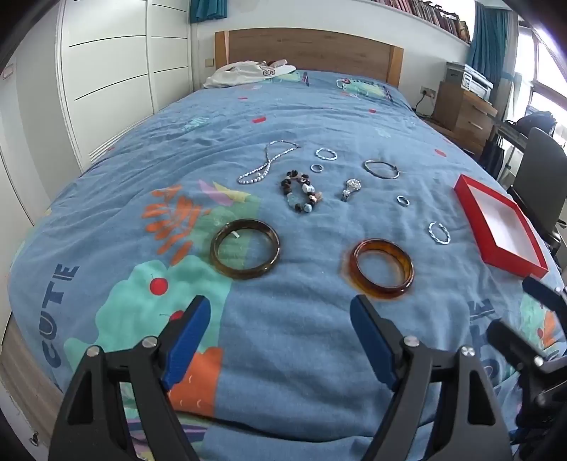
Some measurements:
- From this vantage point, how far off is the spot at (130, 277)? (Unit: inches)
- 7.9 in
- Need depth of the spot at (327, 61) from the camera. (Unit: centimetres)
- 128.0 cm
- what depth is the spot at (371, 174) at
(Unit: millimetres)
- 338 mm
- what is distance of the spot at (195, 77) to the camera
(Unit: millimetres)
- 1491 mm
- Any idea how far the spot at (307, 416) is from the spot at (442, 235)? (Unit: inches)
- 10.9 in
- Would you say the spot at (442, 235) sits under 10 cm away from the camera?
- No
